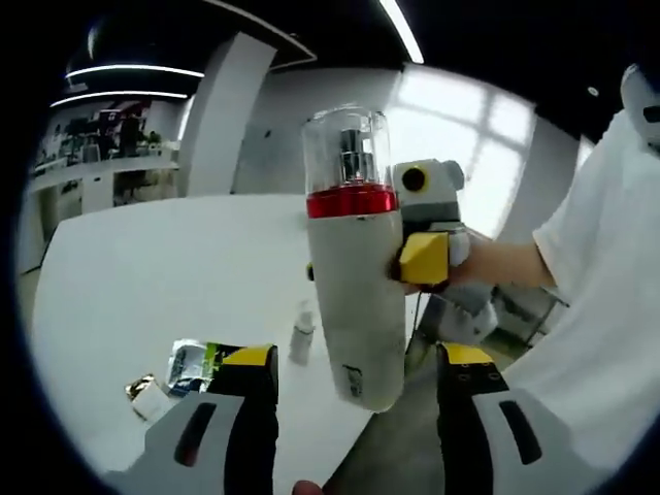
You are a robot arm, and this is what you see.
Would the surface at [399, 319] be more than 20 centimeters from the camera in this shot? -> no
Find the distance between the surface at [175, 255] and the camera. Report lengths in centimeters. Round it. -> The surface at [175, 255] is at a depth of 46 centimeters.
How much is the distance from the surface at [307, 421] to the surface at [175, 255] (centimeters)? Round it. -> The distance separating the surface at [307, 421] and the surface at [175, 255] is roughly 53 centimeters.
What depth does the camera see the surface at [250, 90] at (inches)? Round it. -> From the viewpoint of this photo, the surface at [250, 90] is 77 inches away.
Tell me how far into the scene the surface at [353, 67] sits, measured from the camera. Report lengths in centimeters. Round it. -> The camera is separated from the surface at [353, 67] by 206 centimeters.
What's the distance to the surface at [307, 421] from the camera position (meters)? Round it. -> The surface at [307, 421] has a depth from the camera of 0.24 meters.
